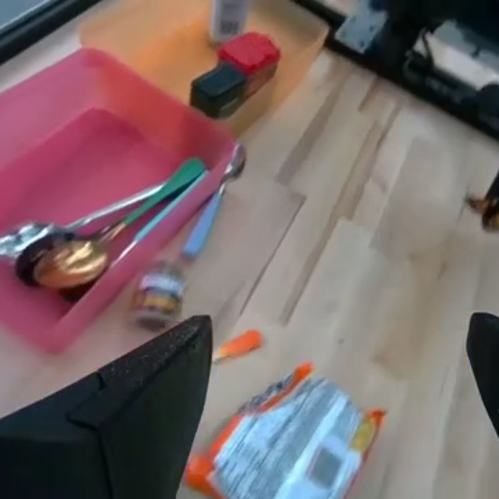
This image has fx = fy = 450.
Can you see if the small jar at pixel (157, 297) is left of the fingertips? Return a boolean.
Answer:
True
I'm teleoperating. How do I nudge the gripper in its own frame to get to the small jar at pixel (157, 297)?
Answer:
12.9 centimetres left, then 10.3 centimetres down, then 23.4 centimetres forward
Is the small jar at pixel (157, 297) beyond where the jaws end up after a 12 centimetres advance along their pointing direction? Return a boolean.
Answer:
True
